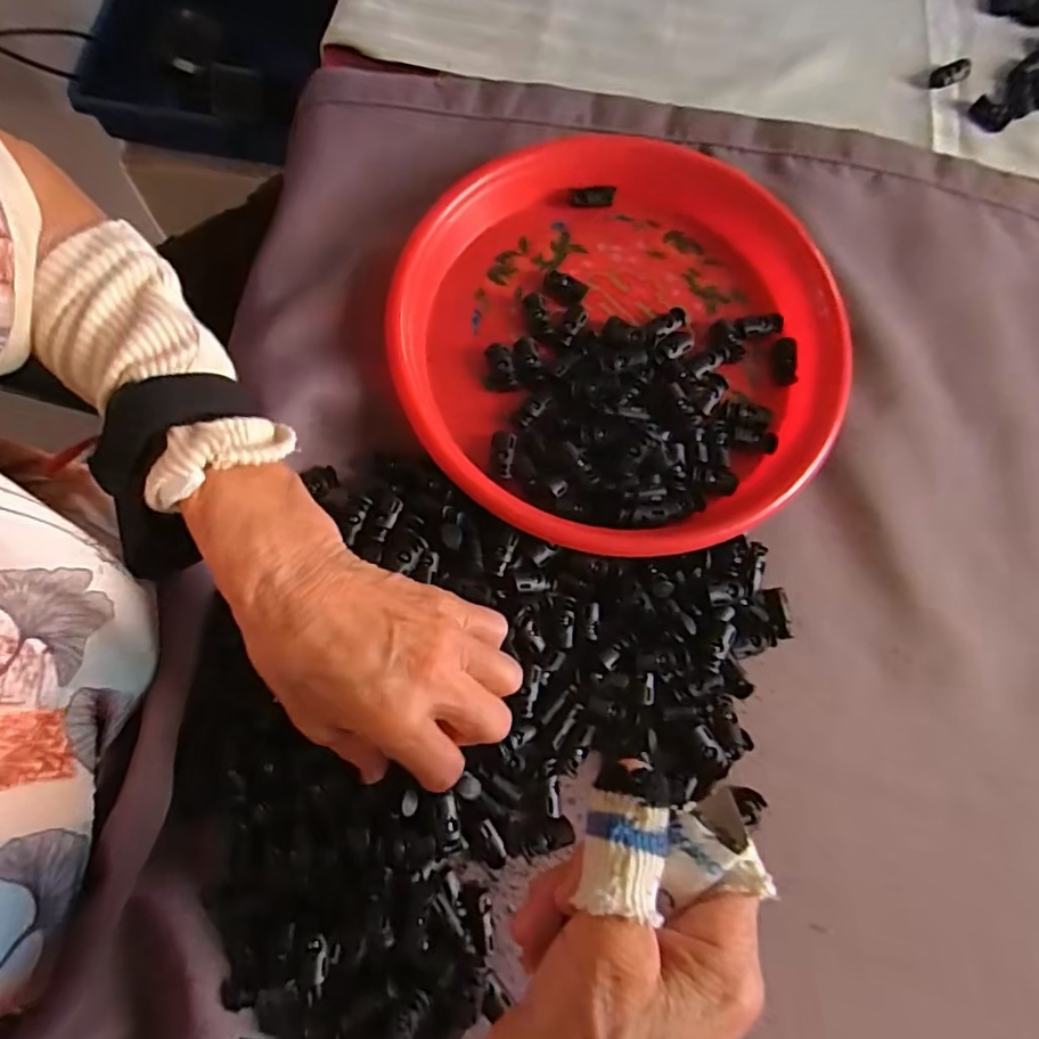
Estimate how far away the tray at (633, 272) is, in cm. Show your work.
Edges: (382, 339), (852, 339)
Physical span: about 26.8 cm
Span in the image = 852 - 382 = 470 px
Focal length: about 640 px
Distance = focal length * physical span / span in the image = 640 * 26.8 / 470 = 36.5 cm
